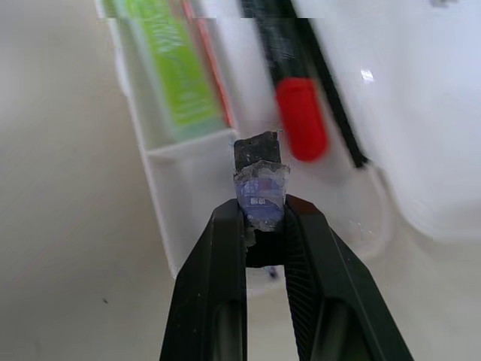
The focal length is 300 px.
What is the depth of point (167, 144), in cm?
12.8
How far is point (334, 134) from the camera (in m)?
0.134
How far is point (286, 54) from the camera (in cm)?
13.2
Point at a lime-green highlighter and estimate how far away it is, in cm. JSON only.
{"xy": [191, 113], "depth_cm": 12.8}
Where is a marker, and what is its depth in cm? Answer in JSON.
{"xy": [296, 97], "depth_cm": 12.9}
